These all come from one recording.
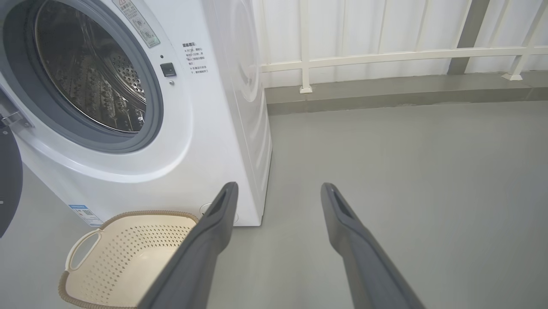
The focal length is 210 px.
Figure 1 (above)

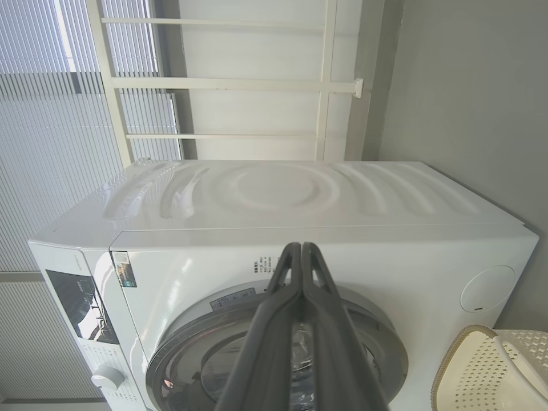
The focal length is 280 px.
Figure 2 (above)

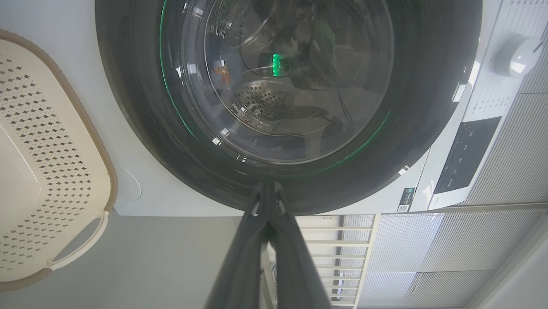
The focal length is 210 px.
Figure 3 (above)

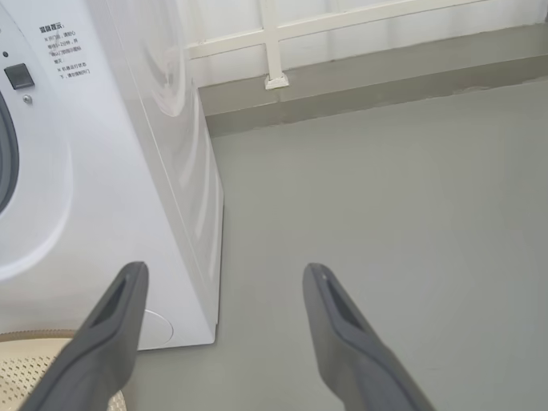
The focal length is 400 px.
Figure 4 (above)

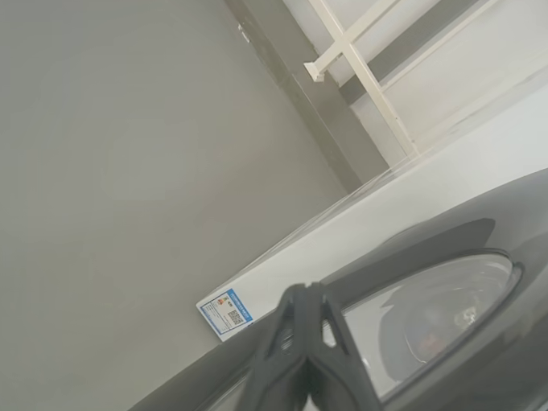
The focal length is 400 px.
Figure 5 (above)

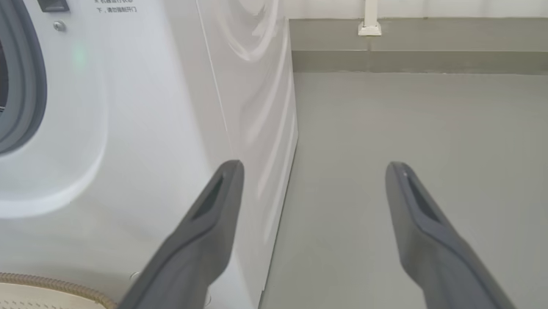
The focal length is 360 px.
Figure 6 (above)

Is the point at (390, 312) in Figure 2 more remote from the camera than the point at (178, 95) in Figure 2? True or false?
false
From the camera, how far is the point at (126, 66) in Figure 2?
About 1.032 m from the camera.
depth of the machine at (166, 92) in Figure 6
0.278 m, roughly.
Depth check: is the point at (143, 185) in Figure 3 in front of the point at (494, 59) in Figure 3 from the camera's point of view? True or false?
false
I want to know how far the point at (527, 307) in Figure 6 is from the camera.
The camera is 0.465 m from the point at (527, 307) in Figure 6.
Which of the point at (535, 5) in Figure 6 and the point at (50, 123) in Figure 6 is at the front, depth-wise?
The point at (50, 123) in Figure 6.
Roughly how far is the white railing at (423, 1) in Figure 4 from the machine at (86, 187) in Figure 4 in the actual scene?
Roughly 1.045 m.
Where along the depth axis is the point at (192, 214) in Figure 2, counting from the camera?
I'd estimate 0.473 m.
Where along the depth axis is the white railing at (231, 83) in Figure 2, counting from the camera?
Roughly 1.044 m from the viewpoint.
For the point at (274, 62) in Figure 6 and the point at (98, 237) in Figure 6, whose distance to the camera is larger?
The point at (274, 62) in Figure 6 is the more distant one.
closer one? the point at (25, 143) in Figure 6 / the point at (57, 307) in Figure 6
That would be the point at (25, 143) in Figure 6.
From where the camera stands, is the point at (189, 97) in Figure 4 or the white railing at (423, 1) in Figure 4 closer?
The point at (189, 97) in Figure 4 is the nearer one.
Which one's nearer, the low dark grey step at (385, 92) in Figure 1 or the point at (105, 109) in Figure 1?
The point at (105, 109) in Figure 1, by the look of it.
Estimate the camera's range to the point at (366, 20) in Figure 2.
The depth is 1.032 m.
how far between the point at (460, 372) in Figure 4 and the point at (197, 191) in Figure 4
Approximately 0.415 m.
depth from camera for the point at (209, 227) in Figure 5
Close to 0.840 m.
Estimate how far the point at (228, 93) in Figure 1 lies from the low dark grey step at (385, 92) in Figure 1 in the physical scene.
My estimate is 0.943 m.
